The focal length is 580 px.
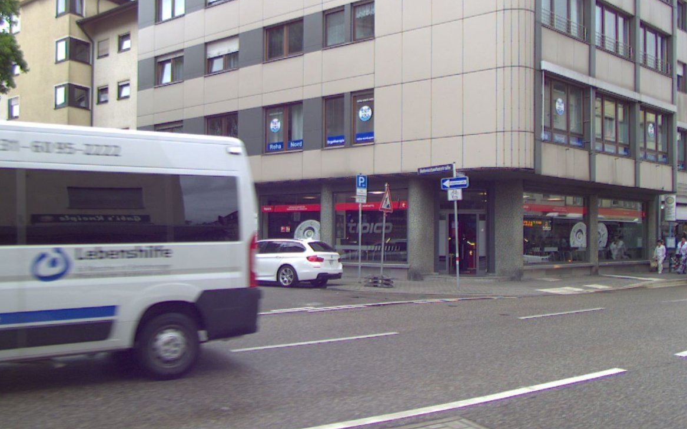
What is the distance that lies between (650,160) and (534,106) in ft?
29.5

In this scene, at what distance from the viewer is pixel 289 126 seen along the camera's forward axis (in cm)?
2409

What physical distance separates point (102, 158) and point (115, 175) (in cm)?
19

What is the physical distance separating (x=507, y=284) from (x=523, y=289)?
98 cm

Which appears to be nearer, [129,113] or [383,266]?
[383,266]

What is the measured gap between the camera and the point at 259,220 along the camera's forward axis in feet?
20.8

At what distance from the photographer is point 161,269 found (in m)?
5.62

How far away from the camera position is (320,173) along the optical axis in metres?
22.0

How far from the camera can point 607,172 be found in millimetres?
22854

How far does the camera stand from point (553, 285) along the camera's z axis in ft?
59.5

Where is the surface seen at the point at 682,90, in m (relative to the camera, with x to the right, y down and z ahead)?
(17.15, -6.06, 31.11)

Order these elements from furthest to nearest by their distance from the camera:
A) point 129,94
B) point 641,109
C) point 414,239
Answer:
point 129,94
point 641,109
point 414,239

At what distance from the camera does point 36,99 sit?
35.5 metres

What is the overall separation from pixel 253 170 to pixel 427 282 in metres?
11.8

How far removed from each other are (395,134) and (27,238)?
55.3 ft

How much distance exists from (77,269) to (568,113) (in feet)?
67.8

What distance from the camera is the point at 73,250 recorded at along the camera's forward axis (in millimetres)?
5175

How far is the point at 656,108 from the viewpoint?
26.4 meters

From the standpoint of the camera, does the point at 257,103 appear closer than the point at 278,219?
No

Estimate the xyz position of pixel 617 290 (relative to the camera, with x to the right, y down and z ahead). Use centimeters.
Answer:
(751, 202, 1665)

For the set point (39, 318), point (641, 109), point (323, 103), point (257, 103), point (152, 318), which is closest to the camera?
point (39, 318)

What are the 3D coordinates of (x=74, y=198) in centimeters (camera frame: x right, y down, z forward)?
(-247, -14, 514)

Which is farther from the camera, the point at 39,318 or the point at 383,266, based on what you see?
the point at 383,266
